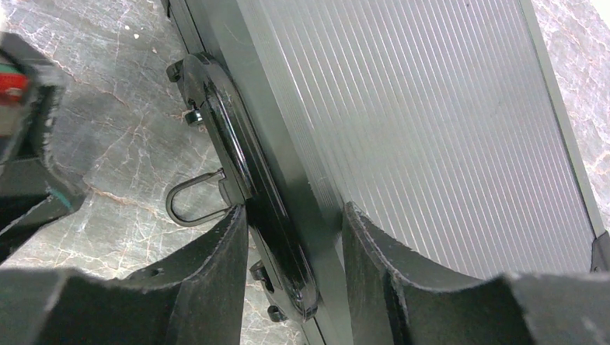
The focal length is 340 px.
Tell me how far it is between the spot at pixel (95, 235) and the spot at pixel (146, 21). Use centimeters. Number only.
13.9
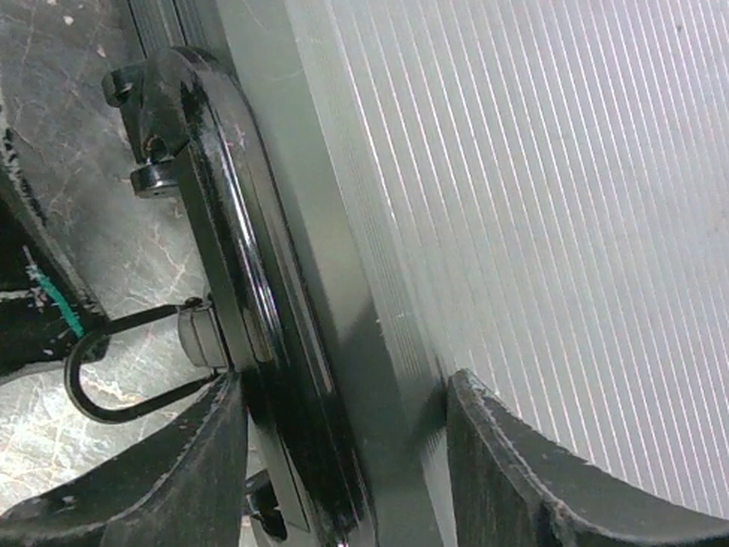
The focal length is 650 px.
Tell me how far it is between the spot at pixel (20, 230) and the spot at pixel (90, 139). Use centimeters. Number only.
7.4
